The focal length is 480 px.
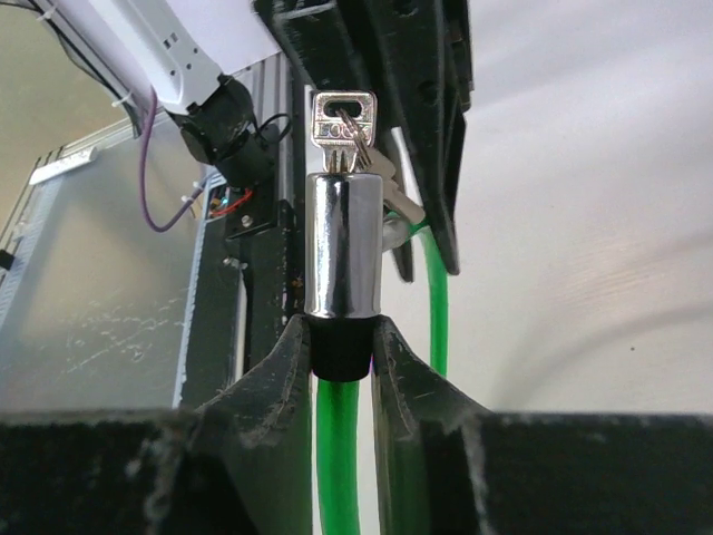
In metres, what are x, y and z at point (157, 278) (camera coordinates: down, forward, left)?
(0.013, 0.604, 0.254)

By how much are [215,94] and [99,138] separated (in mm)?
504

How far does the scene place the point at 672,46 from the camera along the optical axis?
1.651 ft

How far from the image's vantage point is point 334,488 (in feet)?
0.416

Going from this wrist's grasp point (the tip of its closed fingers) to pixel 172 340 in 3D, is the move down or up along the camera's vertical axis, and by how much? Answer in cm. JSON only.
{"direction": "down", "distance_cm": 6.3}

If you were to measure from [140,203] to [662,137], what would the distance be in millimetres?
649

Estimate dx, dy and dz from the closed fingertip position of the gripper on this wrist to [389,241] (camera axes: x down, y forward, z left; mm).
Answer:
(-29, 48, -17)

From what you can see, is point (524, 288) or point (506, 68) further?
point (506, 68)

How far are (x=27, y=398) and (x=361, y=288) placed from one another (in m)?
0.618

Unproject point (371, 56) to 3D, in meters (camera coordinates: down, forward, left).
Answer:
(-0.076, 0.172, -0.005)

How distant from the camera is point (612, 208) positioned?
424 millimetres

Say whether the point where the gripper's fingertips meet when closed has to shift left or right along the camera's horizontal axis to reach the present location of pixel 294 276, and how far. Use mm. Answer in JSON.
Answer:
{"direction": "left", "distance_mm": 65}

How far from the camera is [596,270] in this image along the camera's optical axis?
1.308ft

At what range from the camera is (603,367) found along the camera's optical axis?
0.354 metres

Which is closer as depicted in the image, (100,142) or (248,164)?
(248,164)

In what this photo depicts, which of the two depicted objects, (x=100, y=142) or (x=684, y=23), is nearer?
(x=684, y=23)

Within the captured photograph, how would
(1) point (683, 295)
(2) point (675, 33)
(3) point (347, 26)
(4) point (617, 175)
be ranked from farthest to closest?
(2) point (675, 33), (4) point (617, 175), (1) point (683, 295), (3) point (347, 26)

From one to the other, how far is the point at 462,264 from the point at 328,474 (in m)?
0.345

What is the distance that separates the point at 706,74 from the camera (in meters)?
0.468

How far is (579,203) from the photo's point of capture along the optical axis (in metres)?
0.439

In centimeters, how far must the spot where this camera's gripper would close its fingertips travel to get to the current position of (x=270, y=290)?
38.4

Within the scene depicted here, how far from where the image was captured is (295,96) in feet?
2.399

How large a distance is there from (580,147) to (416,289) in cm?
21.7

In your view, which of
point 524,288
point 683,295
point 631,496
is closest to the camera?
point 631,496

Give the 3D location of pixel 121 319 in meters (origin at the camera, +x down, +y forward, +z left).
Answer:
(0.064, 0.586, 0.291)

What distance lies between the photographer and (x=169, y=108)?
0.511 m

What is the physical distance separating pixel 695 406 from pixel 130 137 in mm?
897
